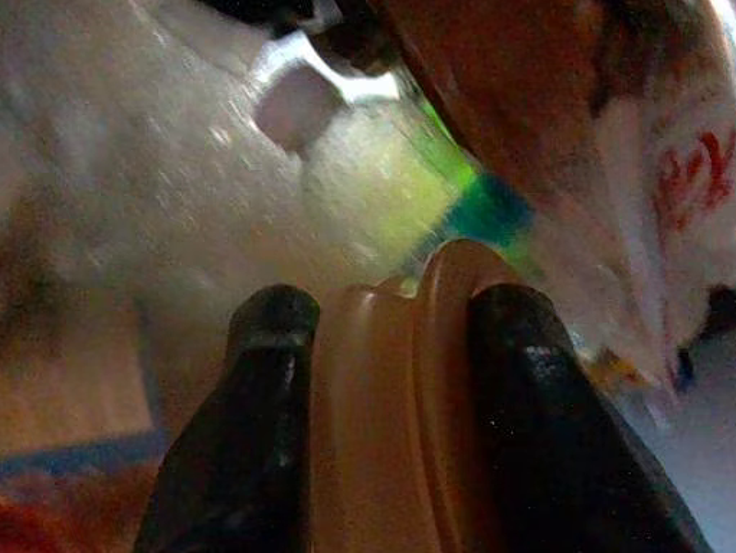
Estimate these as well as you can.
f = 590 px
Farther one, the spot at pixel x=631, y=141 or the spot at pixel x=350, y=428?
the spot at pixel x=631, y=141
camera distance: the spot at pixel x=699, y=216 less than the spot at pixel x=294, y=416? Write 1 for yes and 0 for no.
0
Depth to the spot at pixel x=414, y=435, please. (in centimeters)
approximately 7.4 centimeters
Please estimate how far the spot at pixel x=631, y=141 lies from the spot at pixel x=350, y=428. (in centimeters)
approximately 17.4 centimeters
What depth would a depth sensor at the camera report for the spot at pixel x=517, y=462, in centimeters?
approximately 6.6 centimeters
